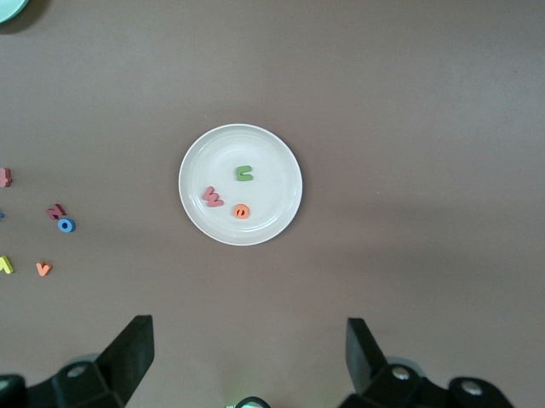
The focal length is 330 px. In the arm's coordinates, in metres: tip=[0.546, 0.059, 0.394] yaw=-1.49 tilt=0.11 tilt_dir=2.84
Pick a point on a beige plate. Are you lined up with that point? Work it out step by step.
Beige plate: at (272, 178)
Going straight down, the gripper lands at: (275, 189)
Gap right in the picture ≈ -0.005 m
Gap up in the picture ≈ 0.017 m
Picture right, in the arm's axes = (cos(yaw), sin(yaw)) = (cos(-1.49), sin(-1.49)) = (0.081, -0.997)
Picture up, in the arm's axes = (-sin(yaw), cos(yaw)) = (0.997, 0.081)
Move = gap right · picture right + gap up · picture up = -0.005 · (0.081, -0.997) + 0.017 · (0.997, 0.081) = (0.017, 0.006) m
New position = tip + move = (0.546, 0.059) + (0.017, 0.006) = (0.563, 0.065) m
Length of the move = √(0.017² + 0.006²) = 0.018 m
Lined up (within 0.02 m)? 0.018 < 0.02, so yes
